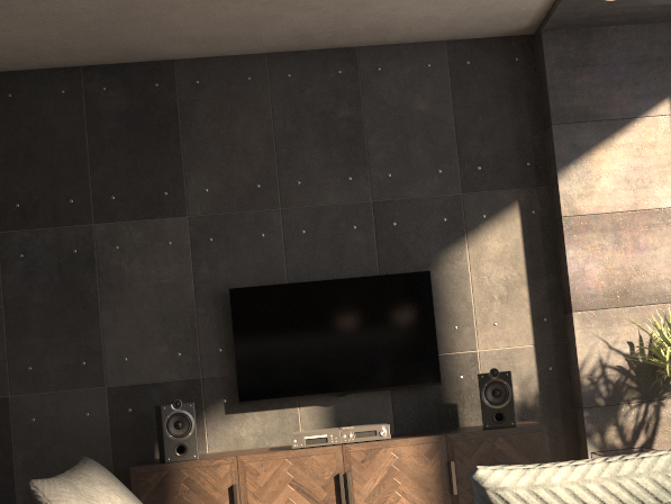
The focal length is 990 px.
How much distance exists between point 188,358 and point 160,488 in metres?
0.92

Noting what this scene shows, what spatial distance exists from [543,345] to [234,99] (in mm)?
2530

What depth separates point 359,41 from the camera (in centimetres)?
641

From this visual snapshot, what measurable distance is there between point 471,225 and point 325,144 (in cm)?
107

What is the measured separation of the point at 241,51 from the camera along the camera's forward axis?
6.42 meters

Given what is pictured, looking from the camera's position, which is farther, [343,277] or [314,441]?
[343,277]

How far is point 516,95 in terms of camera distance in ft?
21.3

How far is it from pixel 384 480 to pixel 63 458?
2.01 m

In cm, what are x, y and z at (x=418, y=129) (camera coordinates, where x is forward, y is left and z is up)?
(645, -54, 79)

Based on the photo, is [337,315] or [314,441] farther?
[337,315]

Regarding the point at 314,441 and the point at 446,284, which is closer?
the point at 314,441

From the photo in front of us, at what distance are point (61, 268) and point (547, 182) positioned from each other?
314cm

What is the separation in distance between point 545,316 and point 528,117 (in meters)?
1.31

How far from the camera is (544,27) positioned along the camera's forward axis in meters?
6.29

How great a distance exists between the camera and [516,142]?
21.2 feet

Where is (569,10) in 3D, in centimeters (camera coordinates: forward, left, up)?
(602, -142, 146)

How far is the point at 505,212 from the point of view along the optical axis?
6.40 m

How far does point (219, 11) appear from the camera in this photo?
18.8 ft

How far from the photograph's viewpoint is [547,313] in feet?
20.7

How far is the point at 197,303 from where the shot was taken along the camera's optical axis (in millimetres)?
6272

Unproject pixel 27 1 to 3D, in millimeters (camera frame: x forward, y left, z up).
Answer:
(5372, 1610, 1307)
